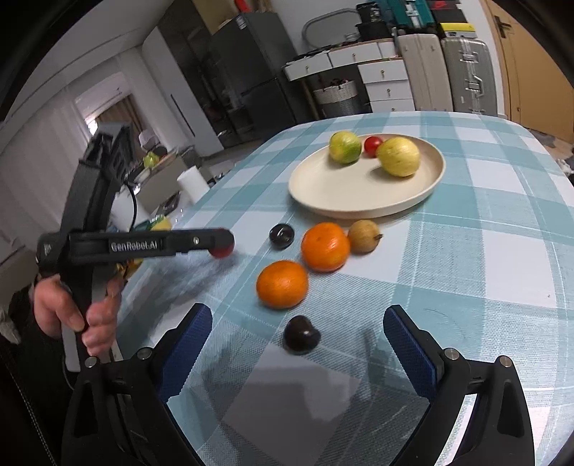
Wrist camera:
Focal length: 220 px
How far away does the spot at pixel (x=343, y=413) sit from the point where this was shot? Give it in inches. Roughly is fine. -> Approximately 4 in.
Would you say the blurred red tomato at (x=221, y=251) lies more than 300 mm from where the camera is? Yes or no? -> No.
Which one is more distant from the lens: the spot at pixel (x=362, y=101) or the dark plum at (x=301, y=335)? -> The spot at pixel (x=362, y=101).
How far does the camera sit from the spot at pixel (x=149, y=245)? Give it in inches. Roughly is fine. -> Approximately 5 in.
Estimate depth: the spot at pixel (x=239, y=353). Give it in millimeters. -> Approximately 171 mm.
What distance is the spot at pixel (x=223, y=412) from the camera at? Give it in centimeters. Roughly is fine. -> Approximately 13 cm.
